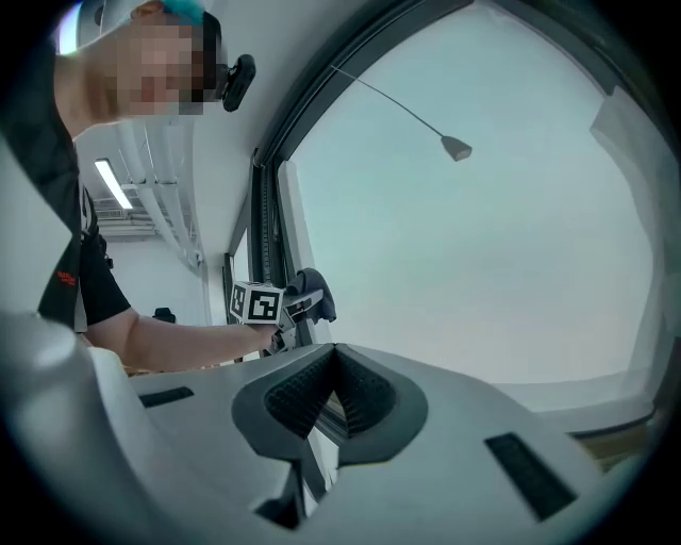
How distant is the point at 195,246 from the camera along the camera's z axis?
211.1 centimetres

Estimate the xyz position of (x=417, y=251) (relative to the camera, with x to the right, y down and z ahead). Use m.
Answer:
(0.138, -0.031, 0.271)

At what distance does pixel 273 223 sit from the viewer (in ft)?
1.626

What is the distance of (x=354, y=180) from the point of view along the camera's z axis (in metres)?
0.344

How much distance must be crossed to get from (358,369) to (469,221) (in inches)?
10.10

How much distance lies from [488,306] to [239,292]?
1.340 ft

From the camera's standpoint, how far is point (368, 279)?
353 millimetres

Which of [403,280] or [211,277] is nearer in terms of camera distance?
[403,280]

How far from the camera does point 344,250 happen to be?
1.289 feet

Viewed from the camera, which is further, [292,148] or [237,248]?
[237,248]

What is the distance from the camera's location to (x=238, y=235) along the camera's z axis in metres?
1.219

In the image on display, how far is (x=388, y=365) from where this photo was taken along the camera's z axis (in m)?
0.073

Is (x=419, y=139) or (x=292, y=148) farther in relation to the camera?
(x=292, y=148)

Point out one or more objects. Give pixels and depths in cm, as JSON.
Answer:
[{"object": "cloth", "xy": [325, 301], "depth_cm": 40.5}]

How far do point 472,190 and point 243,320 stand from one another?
1.383 ft

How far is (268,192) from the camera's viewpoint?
0.493 m

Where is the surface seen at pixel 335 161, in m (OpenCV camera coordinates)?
(-0.012, -0.282, 0.373)

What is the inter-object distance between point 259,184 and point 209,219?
30.04 inches
